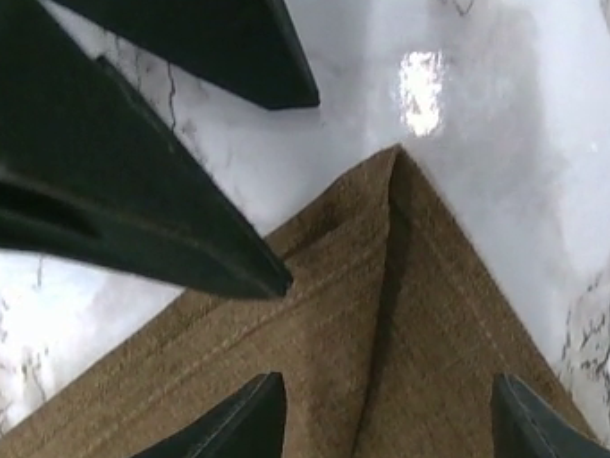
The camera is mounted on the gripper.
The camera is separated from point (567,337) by 0.16 meters.
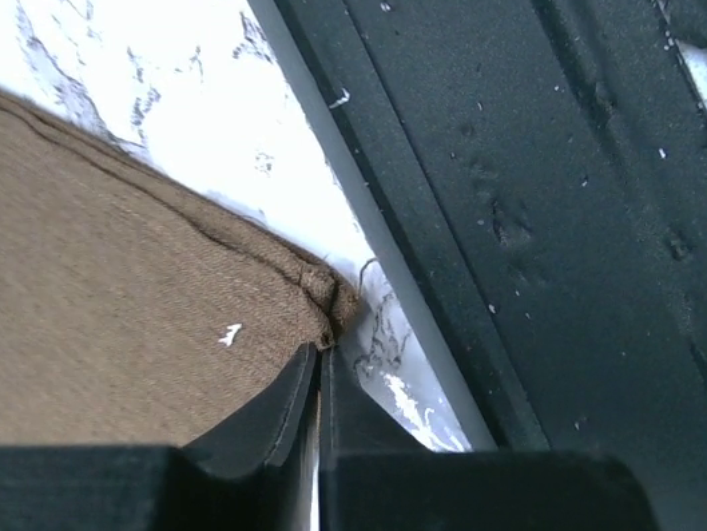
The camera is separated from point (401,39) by 0.13 meters.
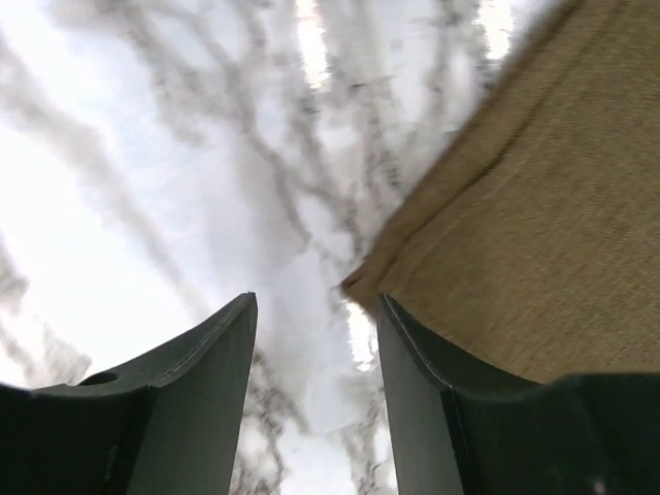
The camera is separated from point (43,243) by 0.18 meters.
